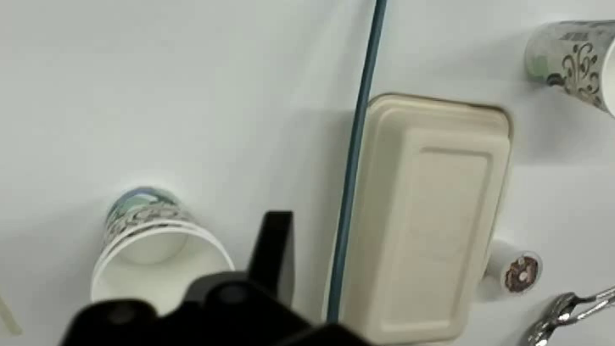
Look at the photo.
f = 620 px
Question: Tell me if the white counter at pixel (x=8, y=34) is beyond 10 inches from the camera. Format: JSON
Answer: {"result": true}

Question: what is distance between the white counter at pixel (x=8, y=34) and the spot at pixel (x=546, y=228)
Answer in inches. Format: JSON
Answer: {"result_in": 20.7}

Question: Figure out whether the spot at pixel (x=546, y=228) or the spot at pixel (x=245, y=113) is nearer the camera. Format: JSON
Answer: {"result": "spot at pixel (x=245, y=113)"}

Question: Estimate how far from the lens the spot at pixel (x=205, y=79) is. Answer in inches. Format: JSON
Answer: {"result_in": 18.9}

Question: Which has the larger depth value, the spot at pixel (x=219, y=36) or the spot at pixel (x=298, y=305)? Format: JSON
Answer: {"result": "spot at pixel (x=298, y=305)"}

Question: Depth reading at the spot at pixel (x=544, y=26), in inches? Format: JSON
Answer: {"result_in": 22.4}

